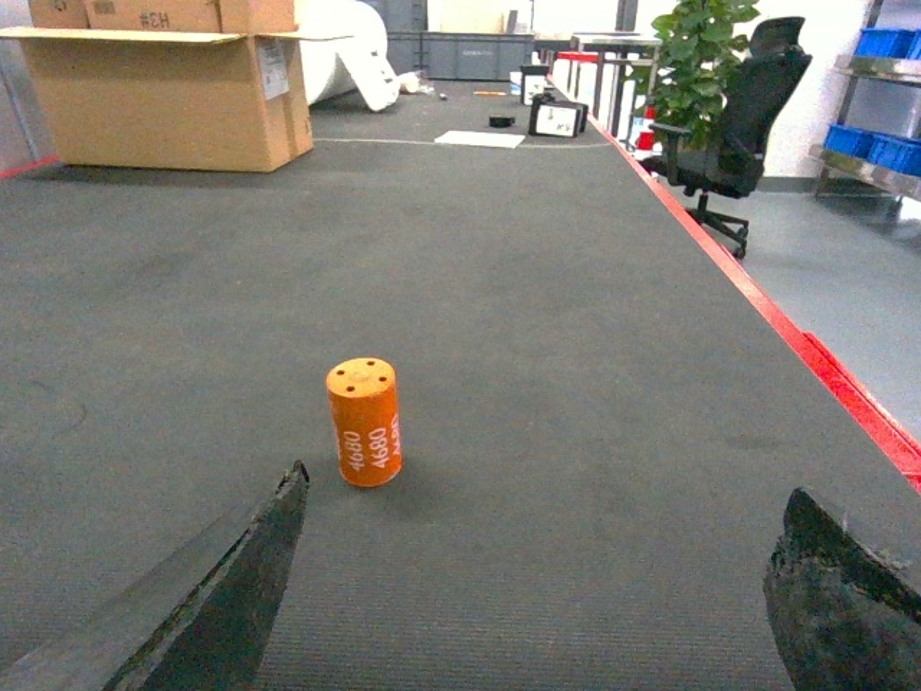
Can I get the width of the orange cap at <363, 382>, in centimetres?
4.1
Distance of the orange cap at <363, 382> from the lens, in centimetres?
37.7
